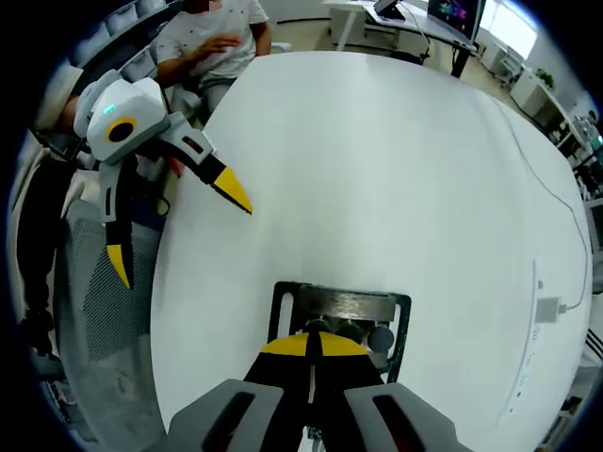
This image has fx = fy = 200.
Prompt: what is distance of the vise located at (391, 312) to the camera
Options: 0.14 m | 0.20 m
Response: 0.14 m

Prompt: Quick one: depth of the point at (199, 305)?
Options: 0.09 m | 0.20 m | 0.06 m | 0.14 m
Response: 0.20 m

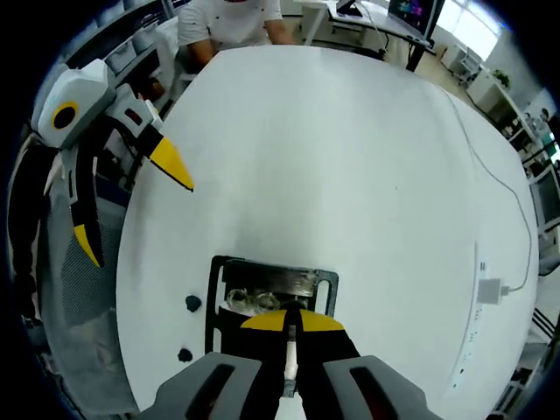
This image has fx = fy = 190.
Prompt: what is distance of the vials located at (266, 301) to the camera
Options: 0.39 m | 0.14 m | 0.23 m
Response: 0.14 m

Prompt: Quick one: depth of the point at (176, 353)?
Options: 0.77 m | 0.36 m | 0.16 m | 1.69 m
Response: 0.16 m

